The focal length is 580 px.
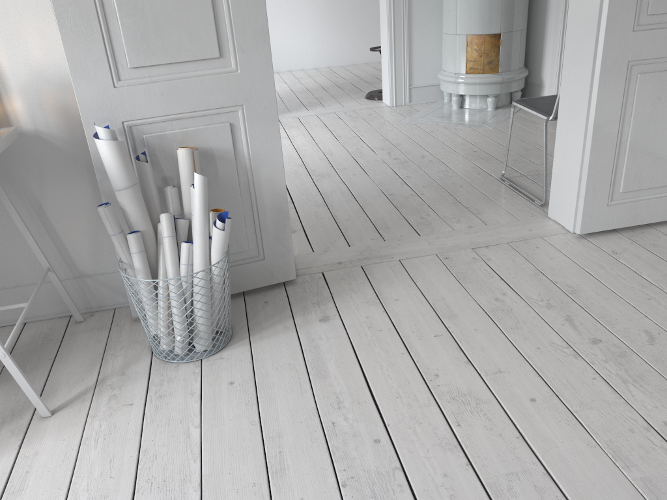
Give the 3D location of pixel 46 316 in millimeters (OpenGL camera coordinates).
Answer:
(-1156, -277, -2327)

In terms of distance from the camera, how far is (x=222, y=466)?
156 centimetres

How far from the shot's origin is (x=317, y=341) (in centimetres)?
206

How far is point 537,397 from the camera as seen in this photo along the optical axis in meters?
1.72

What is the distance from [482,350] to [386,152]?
7.81 feet

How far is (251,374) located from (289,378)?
0.44 feet

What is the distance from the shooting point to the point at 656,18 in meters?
2.28

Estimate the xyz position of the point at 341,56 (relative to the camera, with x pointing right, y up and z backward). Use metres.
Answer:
(0.11, 2.60, -7.84)

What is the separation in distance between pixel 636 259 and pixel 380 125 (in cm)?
273

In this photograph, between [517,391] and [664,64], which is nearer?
[517,391]

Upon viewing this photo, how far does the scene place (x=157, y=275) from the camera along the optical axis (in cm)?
199

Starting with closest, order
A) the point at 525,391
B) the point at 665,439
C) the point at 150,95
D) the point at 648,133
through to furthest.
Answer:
the point at 665,439 < the point at 525,391 < the point at 150,95 < the point at 648,133

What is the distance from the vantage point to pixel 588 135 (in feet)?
8.04

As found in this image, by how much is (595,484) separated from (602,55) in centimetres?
166

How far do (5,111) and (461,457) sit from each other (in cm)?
185

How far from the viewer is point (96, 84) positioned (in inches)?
74.1

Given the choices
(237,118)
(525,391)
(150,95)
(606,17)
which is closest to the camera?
(525,391)

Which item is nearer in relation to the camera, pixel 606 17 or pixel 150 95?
pixel 150 95

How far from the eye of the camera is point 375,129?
468 cm

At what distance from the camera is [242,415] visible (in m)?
1.74

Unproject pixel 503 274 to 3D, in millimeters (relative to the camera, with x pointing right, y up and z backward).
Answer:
(704, -110, -2398)

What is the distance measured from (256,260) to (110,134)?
75 cm

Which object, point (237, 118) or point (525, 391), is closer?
point (525, 391)
